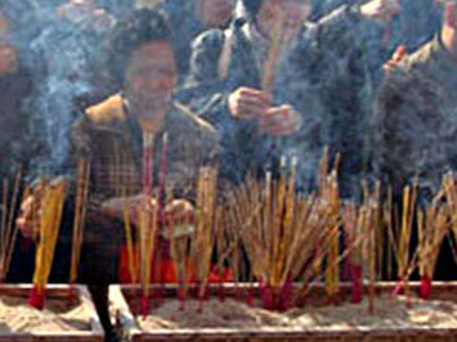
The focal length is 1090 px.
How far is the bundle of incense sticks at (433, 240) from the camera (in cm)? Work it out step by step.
Edges: (433, 198), (428, 296)
True size ≈ 30.5 cm
Size in pixels = √((433 − 428)² + (296 − 198)²) = 98 px
Distance = focal length × true size / size in pixels = 1090 × 30.5 / 98 = 339.2 cm
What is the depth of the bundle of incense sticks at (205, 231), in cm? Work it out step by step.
Edges: (209, 167), (201, 296)
True size ≈ 38.6 cm
Size in pixels = √((209 − 201)² + (296 − 167)²) = 129 px
Distance = focal length × true size / size in pixels = 1090 × 38.6 / 129 = 326.2 cm
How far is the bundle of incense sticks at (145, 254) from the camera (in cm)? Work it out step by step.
Edges: (142, 194), (142, 313)
True size ≈ 35.0 cm
Size in pixels = 313 − 194 = 119 px
Distance = focal length × true size / size in pixels = 1090 × 35.0 / 119 = 320.6 cm
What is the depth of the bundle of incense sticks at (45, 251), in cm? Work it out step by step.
Edges: (58, 178), (33, 307)
True size ≈ 38.1 cm
Size in pixels = √((58 − 33)² + (307 − 178)²) = 131 px
Distance = focal length × true size / size in pixels = 1090 × 38.1 / 131 = 317.0 cm
